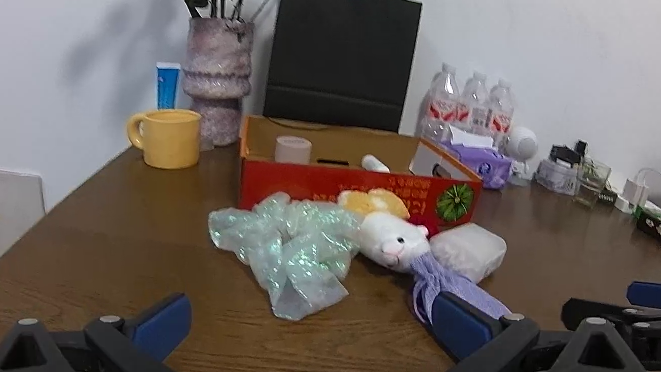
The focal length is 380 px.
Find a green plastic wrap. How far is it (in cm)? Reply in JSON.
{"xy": [300, 247], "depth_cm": 31.8}
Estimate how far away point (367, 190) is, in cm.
47.0
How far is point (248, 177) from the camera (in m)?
0.440
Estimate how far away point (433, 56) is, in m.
0.758
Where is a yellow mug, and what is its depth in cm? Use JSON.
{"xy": [168, 135], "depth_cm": 54.3}
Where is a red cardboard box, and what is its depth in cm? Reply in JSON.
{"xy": [443, 199], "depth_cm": 49.6}
